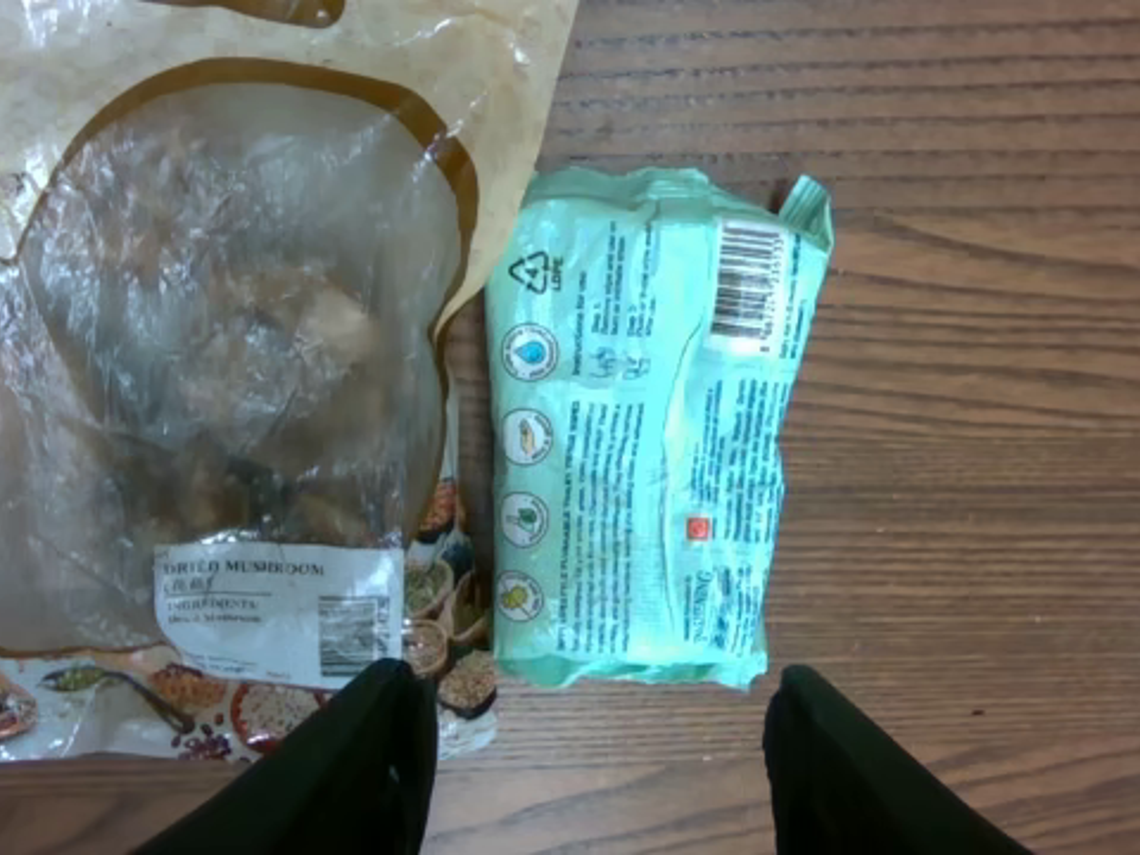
Suppose the Pantree pouch at pixel [174, 203] leans over sideways onto the teal packet at pixel [654, 283]. Which side of the Pantree pouch at pixel [174, 203] should be propped, left or right, camera's view?
A. right
B. left
A
If this photo were rotated a quarter turn clockwise, which part would the Pantree pouch at pixel [174, 203] end up in, bottom or top?
A. bottom
B. top
B
